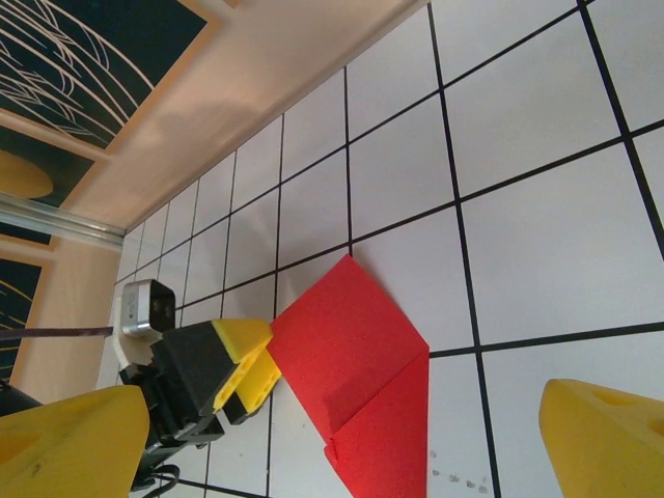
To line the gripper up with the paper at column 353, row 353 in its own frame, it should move 13mm to the right and 122mm down.
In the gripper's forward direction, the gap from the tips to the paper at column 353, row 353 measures 162mm.
